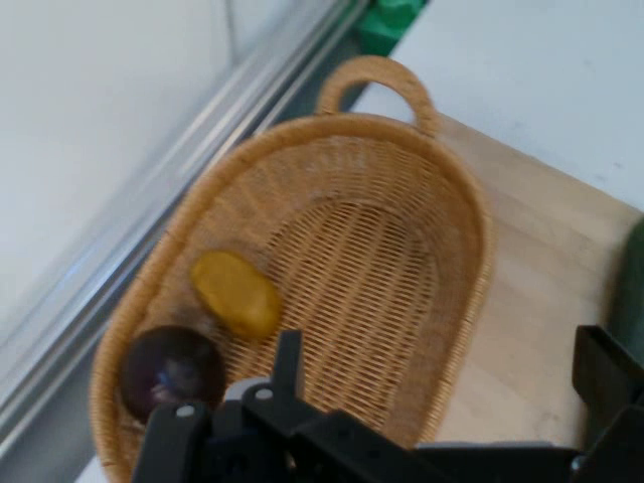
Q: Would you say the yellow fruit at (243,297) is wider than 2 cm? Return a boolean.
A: true
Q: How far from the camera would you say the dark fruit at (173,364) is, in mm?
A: 443
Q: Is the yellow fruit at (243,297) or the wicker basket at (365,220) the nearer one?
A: yellow fruit
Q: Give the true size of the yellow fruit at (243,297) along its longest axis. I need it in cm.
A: 9
